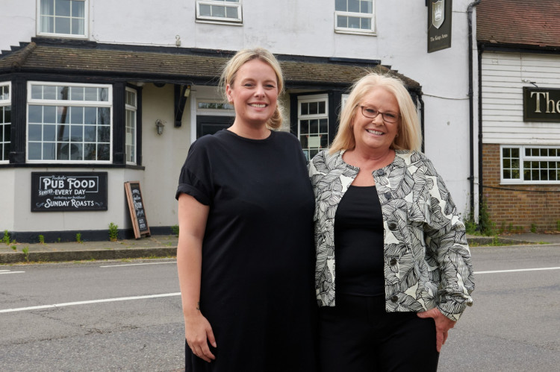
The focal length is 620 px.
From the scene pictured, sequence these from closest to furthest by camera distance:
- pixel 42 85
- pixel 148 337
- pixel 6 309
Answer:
pixel 148 337
pixel 6 309
pixel 42 85

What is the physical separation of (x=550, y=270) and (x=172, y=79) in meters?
8.22

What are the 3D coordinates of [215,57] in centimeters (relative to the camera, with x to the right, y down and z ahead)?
(-149, -296, 1422)

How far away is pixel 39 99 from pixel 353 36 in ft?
24.7

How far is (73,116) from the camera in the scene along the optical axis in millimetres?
12812

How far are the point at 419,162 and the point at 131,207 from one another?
11.0 metres

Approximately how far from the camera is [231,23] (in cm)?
1434

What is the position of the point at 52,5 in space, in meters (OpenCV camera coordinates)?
(-4.90, -3.90, 13.32)

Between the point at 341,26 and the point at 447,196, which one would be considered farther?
the point at 341,26

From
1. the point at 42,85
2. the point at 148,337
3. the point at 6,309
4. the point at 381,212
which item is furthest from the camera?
the point at 42,85

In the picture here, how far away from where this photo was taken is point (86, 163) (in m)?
12.8

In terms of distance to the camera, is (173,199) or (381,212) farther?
(173,199)

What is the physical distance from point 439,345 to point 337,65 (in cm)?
1307

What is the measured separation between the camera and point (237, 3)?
569 inches

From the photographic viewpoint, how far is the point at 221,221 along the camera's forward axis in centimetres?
235

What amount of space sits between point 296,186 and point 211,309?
1.91ft

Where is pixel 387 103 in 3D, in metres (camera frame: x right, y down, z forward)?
(0.45, -0.34, 2.58)

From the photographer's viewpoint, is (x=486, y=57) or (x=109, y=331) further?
(x=486, y=57)

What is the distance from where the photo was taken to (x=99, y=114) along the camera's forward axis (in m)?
13.0

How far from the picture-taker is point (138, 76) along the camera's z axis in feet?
42.6

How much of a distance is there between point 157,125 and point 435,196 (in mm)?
12144

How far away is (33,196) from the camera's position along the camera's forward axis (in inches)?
486

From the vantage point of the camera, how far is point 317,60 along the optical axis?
49.3ft
